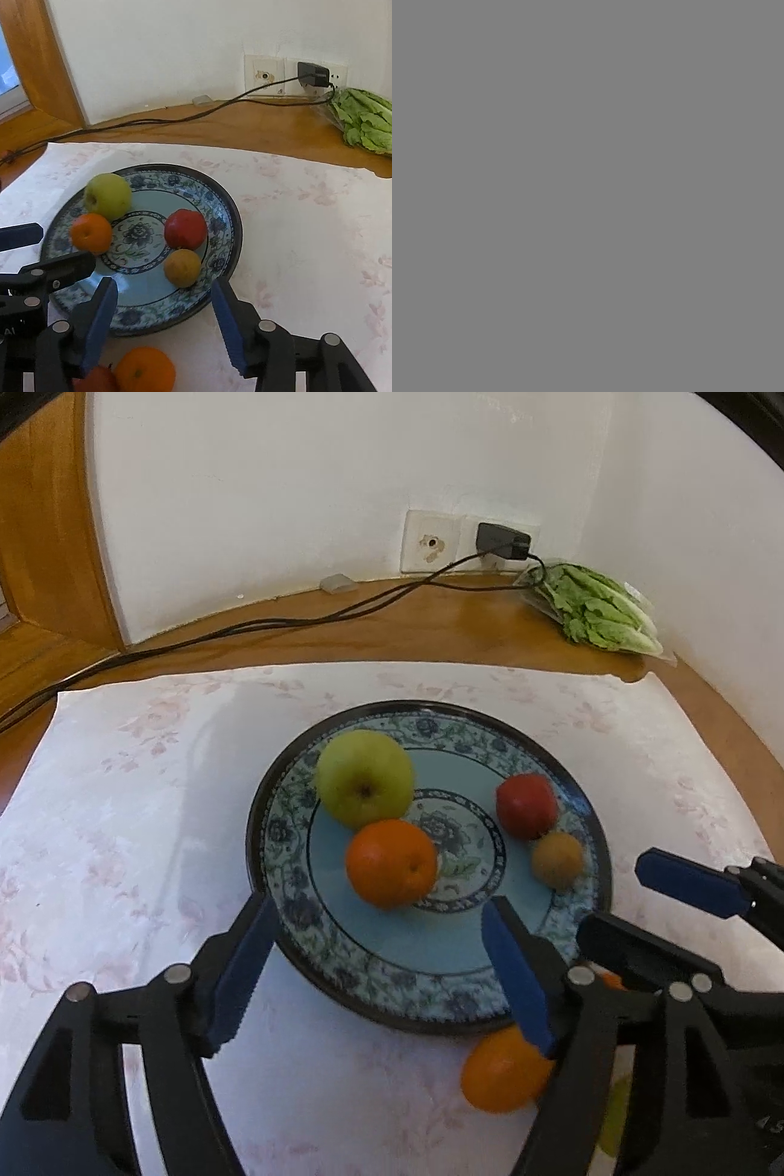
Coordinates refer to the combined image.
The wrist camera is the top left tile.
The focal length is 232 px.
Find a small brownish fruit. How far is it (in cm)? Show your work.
Pixel: (182, 267)
Endpoints: (169, 281), (196, 254)
Span in the image = √((196 − 169)² + (281 − 254)²) = 38 px
Real span ≈ 2.6 cm
Distance from the camera = focal length × real span / span in the image = 232 × 2.6 / 38 = 15.9 cm
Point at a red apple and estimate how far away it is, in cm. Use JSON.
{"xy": [186, 229], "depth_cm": 16.5}
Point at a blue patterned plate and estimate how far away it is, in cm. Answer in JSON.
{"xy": [217, 204], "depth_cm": 19.9}
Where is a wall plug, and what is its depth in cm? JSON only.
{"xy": [313, 75], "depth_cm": 28.6}
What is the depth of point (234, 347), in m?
0.076
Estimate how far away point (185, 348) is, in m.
0.137
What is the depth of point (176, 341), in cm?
14.2
